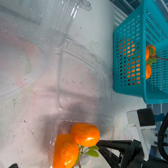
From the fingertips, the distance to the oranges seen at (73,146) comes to 108mm.
